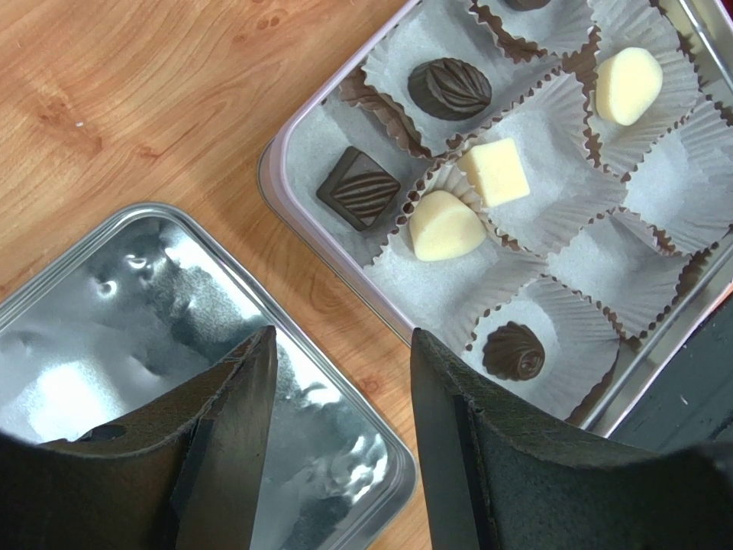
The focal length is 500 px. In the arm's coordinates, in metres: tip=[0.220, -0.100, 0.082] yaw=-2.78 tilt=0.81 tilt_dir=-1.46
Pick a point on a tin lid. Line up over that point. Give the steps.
Tin lid: pixel (114, 310)
Where the gripper would land: (301, 305)
Offset right in the image ≈ -0.078 m
Offset up in the image ≈ 0.001 m
Image right, in the arm's axes = (cos(yaw), sin(yaw)) = (cos(-2.78), sin(-2.78)) = (-0.935, -0.354)
Image up, in the arm's axes = (-sin(yaw), cos(yaw)) = (0.354, -0.935)
Move = offset right × image right + offset up × image up = -0.078 × (-0.935, -0.354) + 0.001 × (0.354, -0.935) = (0.073, 0.027) m
Target = tip + move = (0.220, -0.100) + (0.073, 0.027) = (0.293, -0.073) m
Length of the move = √(0.073² + 0.027²) = 0.078 m
Lined up before moving (within 0.02 m)? 0.078 ≥ 0.02, so no
